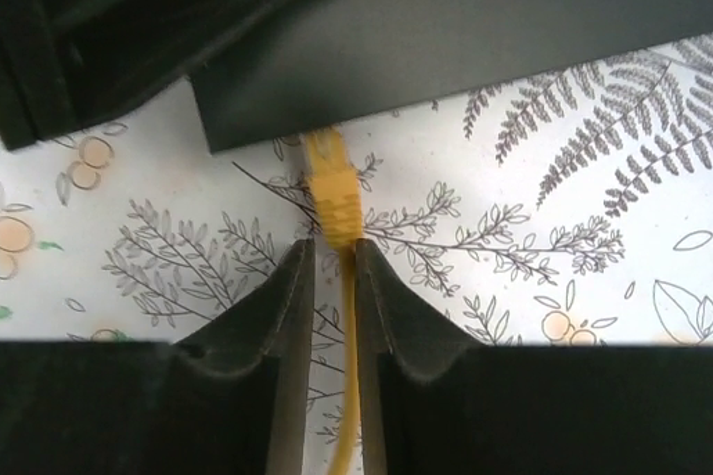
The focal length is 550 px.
- Estimate depth: the yellow plug at (334, 187). In centimeters, please. A rough figure will do. Number only.
= 15
